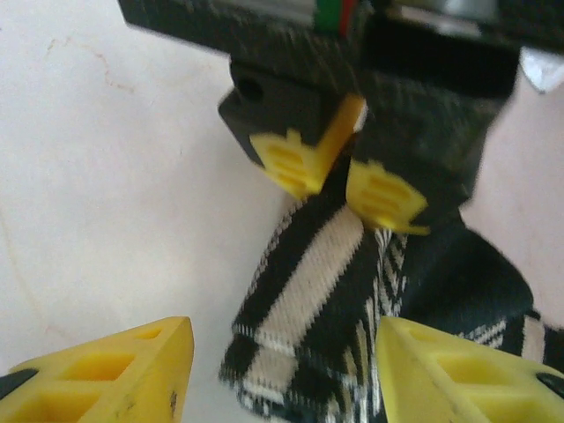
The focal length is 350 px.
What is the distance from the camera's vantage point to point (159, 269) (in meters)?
0.12

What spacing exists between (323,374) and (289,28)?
7.8 cm

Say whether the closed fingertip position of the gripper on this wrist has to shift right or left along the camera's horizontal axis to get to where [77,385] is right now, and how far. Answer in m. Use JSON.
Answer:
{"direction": "left", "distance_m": 0.036}

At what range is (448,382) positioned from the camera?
0.198 ft

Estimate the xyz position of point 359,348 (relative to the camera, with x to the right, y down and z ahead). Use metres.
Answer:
(0.021, 0.036, 0.091)

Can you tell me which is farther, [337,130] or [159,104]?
[159,104]

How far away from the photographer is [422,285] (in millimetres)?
124

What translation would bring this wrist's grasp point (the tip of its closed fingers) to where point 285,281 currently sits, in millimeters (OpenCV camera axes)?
(0, -14, 6)

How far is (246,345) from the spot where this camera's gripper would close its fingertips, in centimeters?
1.1

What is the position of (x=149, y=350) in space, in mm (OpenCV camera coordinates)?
(-27, 29, 72)

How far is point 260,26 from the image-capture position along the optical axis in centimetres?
5.4

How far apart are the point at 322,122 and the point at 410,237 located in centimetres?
7.6

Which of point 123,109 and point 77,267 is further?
point 123,109

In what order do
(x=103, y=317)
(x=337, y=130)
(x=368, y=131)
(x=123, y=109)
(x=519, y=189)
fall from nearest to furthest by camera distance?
(x=368, y=131)
(x=337, y=130)
(x=103, y=317)
(x=123, y=109)
(x=519, y=189)

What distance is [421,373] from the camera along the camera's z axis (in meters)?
0.07

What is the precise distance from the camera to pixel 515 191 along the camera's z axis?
0.603ft

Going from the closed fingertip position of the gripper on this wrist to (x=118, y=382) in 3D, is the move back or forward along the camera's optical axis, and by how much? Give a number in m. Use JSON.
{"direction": "back", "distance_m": 0.034}

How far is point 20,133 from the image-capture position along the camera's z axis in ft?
0.41

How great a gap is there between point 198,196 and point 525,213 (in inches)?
6.62

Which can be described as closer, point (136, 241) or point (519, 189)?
point (136, 241)

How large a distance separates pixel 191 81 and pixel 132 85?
2.4 cm

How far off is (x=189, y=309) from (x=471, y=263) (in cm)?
10.3

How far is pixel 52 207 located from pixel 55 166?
0.051 ft

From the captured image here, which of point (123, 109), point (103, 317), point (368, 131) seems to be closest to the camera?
point (368, 131)

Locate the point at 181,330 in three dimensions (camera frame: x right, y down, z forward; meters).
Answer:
(-0.024, 0.029, 0.084)

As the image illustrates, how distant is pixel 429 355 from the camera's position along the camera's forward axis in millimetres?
69

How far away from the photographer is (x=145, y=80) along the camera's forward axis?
0.14 meters
